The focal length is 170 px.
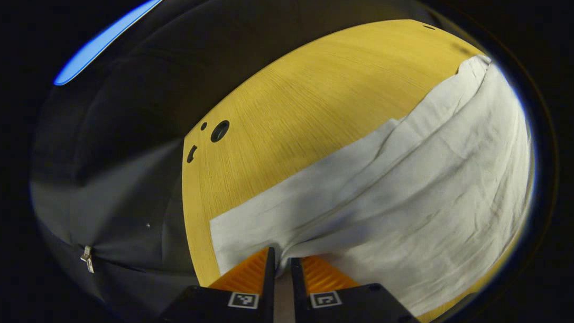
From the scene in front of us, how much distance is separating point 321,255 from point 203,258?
18.8cm

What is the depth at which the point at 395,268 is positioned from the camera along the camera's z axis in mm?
84

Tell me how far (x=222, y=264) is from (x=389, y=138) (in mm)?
251

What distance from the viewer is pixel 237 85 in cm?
40.3

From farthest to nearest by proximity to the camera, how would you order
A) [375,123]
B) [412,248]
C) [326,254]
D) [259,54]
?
[259,54]
[375,123]
[326,254]
[412,248]

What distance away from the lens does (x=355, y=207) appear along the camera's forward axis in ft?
0.412

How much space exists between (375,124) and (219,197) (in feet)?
0.773

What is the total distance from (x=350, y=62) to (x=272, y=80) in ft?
0.564

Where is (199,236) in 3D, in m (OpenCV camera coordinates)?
(-0.139, 0.133, 0.219)

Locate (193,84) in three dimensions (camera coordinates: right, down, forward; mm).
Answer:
(-221, -217, 326)

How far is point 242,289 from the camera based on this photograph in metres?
0.068

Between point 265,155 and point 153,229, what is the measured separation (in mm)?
466

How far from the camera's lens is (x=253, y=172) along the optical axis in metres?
0.222

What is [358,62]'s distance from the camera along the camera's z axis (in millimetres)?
232

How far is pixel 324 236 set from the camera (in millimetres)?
126

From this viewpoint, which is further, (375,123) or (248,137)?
(248,137)

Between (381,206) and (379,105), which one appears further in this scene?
(379,105)

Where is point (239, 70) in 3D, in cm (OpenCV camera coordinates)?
(-11.7, -26.7, 36.1)

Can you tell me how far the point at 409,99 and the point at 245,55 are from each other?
36.7 centimetres

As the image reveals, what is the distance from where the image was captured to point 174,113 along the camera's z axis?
0.356 meters

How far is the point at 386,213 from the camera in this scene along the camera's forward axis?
0.112 metres

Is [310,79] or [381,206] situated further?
[310,79]

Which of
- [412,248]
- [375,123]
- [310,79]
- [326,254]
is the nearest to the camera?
[412,248]
